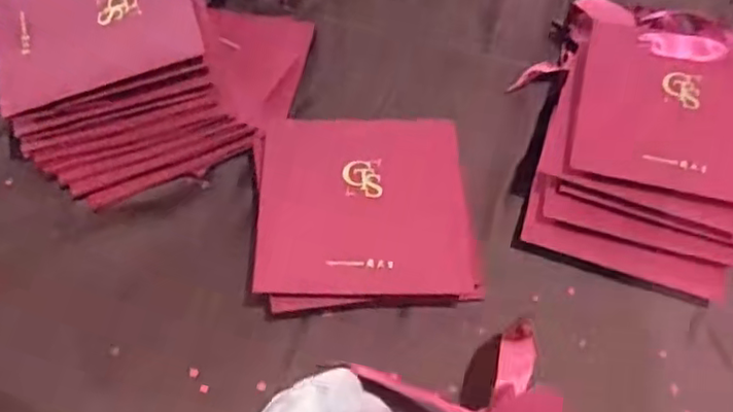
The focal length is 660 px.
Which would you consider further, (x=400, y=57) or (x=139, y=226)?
(x=400, y=57)

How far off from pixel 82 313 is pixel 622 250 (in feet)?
1.257

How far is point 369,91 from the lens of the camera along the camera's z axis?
1.848ft

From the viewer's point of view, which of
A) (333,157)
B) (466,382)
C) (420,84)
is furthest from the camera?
(420,84)

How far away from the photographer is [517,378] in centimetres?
37.7

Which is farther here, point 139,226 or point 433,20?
point 433,20

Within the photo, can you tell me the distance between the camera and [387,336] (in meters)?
0.444

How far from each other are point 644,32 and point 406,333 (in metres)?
0.293

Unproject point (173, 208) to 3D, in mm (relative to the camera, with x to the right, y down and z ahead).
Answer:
(-141, 2, 486)

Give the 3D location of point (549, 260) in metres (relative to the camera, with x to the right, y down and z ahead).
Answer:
(0.132, 0.039, 0.478)

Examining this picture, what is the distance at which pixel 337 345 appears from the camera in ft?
1.451

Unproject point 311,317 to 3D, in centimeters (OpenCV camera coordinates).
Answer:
(-3.7, 7.5, 44.4)

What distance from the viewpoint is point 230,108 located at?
476 millimetres

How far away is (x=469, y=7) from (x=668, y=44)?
195 mm

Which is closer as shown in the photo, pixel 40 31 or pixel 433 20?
pixel 40 31

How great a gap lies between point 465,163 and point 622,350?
180mm

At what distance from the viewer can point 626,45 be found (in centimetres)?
50.5

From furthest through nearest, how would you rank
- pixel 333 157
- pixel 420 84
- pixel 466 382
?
pixel 420 84 → pixel 333 157 → pixel 466 382

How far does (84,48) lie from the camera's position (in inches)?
18.01

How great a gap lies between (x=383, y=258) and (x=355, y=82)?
19.1 cm

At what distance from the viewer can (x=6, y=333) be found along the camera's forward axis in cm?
45.1

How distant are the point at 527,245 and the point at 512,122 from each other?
0.405ft

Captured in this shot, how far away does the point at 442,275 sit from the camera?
43.8 cm
